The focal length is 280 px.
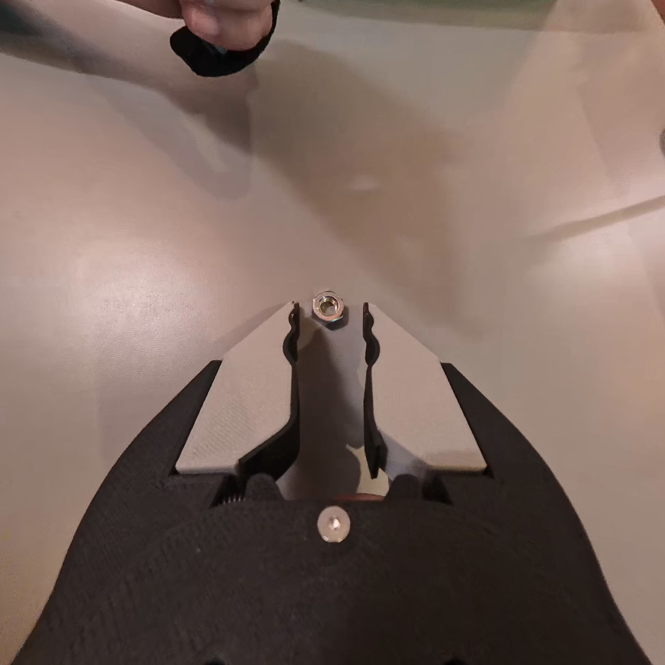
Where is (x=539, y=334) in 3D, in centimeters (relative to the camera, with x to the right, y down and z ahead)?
(12.7, 0.1, 17.1)

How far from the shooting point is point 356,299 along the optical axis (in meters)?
0.16

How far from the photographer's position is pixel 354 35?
0.674ft

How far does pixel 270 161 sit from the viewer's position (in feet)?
0.57

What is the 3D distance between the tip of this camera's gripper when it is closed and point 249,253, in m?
0.06

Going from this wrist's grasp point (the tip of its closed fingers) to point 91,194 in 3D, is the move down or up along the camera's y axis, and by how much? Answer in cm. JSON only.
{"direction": "up", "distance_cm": 6.2}

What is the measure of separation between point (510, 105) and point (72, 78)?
0.964 feet

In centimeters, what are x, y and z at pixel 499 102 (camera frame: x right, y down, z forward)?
(12.5, -17.2, 20.9)

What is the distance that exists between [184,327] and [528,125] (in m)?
0.28

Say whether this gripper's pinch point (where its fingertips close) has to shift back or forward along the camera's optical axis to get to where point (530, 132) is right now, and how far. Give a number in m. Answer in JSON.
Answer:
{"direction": "forward", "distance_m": 0.054}

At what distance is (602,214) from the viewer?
0.20 meters

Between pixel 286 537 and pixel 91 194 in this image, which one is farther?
pixel 91 194

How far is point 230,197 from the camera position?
165 millimetres

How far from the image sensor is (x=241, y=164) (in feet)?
0.56

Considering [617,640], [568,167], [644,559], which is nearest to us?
[617,640]

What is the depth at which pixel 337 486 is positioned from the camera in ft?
0.45

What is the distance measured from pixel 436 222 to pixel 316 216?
77 millimetres

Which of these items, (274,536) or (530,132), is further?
(530,132)

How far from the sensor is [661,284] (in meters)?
0.19

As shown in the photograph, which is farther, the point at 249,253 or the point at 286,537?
the point at 249,253

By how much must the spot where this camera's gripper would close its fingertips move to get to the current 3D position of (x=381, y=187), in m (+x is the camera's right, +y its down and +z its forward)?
(0.032, -0.079, 0.027)

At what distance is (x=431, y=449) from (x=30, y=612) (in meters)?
0.18

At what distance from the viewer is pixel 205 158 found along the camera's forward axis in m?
0.17

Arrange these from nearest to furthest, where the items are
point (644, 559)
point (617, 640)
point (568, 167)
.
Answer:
1. point (617, 640)
2. point (644, 559)
3. point (568, 167)

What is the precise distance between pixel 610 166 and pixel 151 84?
324mm

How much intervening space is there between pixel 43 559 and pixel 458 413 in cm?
17.8

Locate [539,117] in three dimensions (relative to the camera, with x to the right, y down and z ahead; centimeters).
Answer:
(15.6, -16.2, 21.0)
